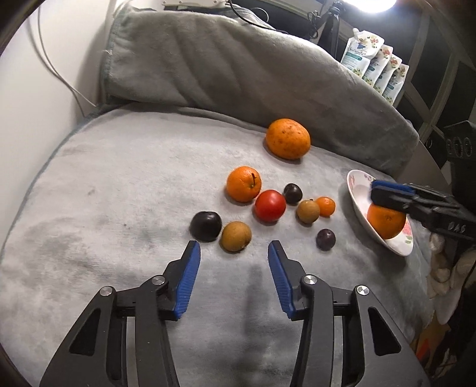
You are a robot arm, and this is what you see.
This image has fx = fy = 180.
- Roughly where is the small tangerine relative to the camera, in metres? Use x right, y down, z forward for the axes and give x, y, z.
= (0.114, 0.010, 0.207)
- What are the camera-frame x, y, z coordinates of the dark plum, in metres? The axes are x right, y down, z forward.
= (-0.023, 0.023, 0.144)
